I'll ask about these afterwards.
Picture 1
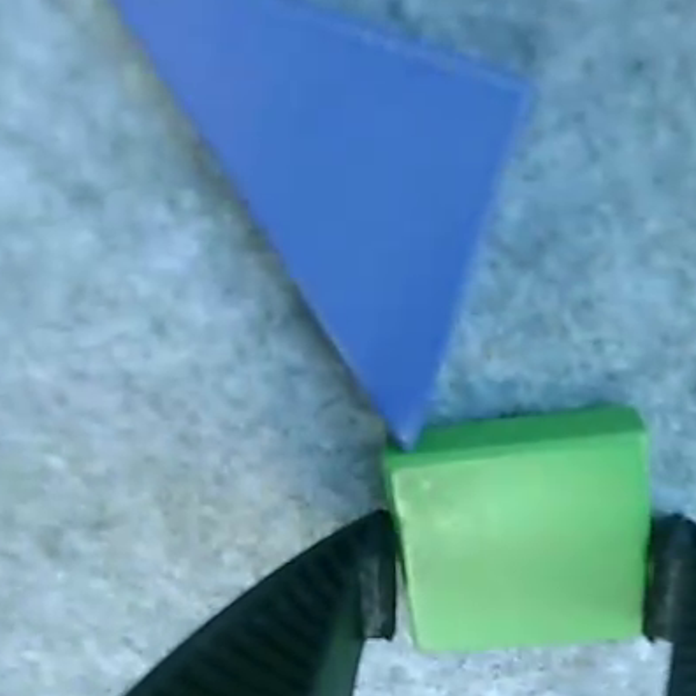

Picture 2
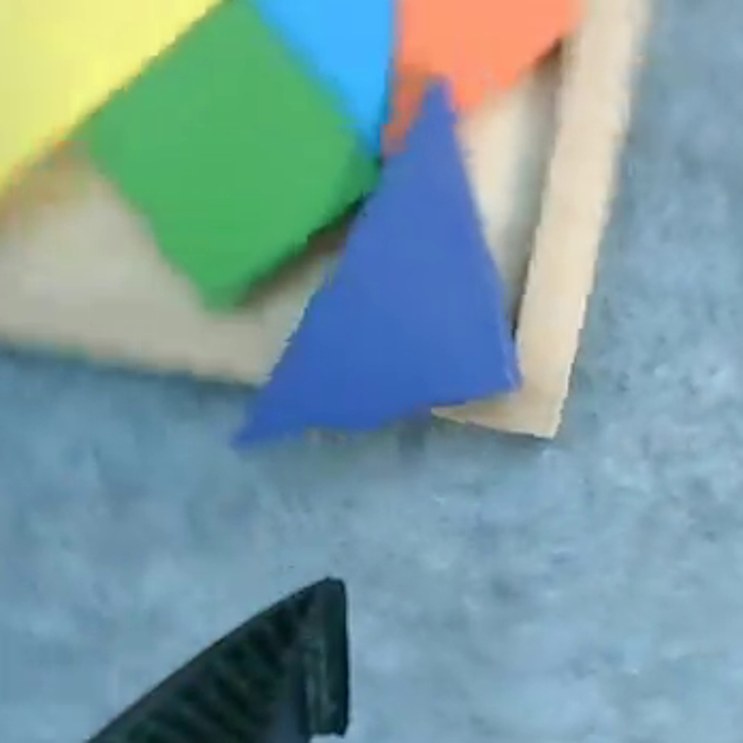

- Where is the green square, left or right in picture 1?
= right
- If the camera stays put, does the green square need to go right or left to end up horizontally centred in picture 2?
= right
